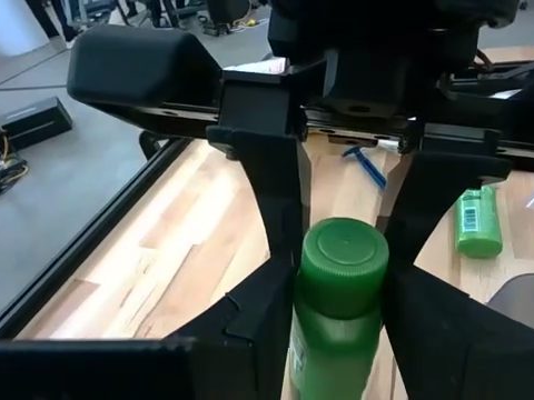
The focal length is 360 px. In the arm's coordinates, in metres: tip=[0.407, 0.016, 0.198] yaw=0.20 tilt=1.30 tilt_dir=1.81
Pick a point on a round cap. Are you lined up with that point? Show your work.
Round cap: pixel (342, 258)
Spot straight below the gripper: (335, 266)
Offset right in the image ≈ 0.002 m
Offset up in the image ≈ -0.011 m, after correcting for the viewing angle (in raw pixels, the point is above the landing spot)
Image right, in the arm's axes = (cos(yaw), sin(yaw)) = (cos(0.20), sin(0.20)) = (0.980, 0.199)
Image up, in the arm's axes = (-sin(yaw), cos(yaw)) = (-0.199, 0.980)
Move = offset right * image right + offset up * image up = 0.002 * (0.980, 0.199) + (-0.011) * (-0.199, 0.980) = (0.004, -0.010) m
Goal = tip + move = (0.407, 0.016) + (0.004, -0.010) = (0.411, 0.006) m
Length of the move = sqrt(0.004^2 + (-0.010)^2) = 0.011 m
Lined up (within 0.02 m)? 0.011 < 0.02, so yes
